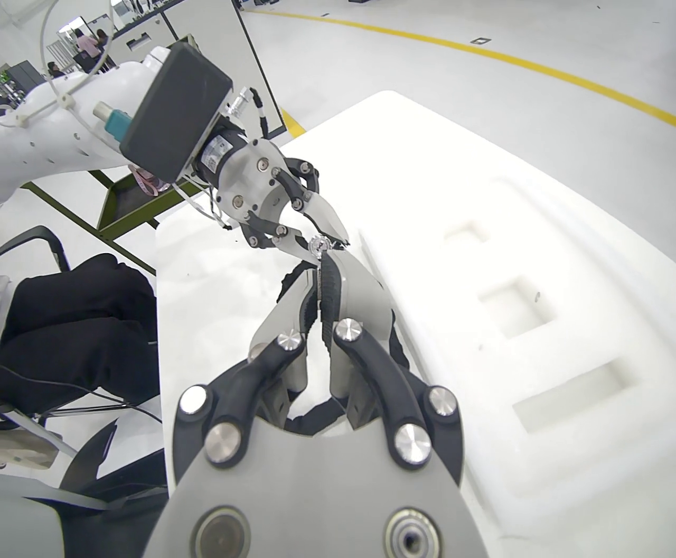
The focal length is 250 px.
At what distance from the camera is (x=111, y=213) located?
2.791 ft

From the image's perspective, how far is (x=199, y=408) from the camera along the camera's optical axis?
0.230 feet

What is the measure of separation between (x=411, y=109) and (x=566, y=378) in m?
0.491

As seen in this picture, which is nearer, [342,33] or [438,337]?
[438,337]

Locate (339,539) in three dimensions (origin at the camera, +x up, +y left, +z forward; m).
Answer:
(-0.053, -0.002, 0.047)

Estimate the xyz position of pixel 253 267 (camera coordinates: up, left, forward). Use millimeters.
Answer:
(6, 118, 391)

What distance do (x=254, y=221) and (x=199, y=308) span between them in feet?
0.759

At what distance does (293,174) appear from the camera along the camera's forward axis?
21.8cm

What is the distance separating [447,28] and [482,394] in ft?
9.425

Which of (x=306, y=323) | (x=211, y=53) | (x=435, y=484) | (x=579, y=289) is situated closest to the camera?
(x=435, y=484)

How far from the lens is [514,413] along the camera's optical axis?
0.625 ft

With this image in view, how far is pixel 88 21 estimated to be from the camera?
147.20 inches

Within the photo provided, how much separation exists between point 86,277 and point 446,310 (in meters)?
0.805

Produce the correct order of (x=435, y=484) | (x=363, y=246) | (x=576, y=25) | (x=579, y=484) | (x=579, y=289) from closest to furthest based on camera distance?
1. (x=435, y=484)
2. (x=579, y=484)
3. (x=579, y=289)
4. (x=363, y=246)
5. (x=576, y=25)

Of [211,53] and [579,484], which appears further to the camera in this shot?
[211,53]

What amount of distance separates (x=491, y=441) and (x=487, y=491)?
34 millimetres

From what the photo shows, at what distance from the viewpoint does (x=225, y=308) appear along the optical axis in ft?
1.206

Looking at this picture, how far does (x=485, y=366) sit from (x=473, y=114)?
1.632m

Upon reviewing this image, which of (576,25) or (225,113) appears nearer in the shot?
(225,113)

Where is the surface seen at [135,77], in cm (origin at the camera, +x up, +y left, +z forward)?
(17.5, 17.4, 21.3)

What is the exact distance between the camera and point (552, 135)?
1.138m

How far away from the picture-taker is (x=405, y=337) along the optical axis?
0.264 meters

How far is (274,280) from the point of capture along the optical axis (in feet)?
1.207
